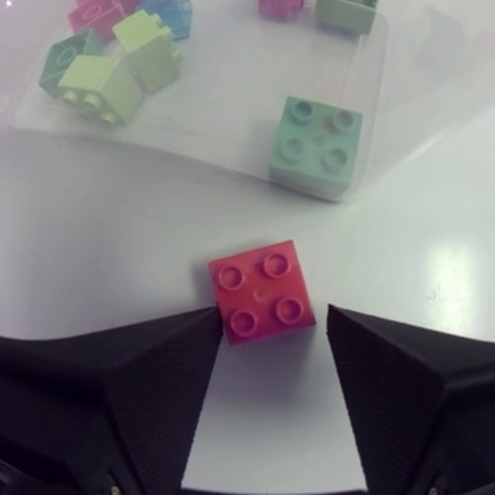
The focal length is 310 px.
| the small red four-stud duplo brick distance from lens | 5in |
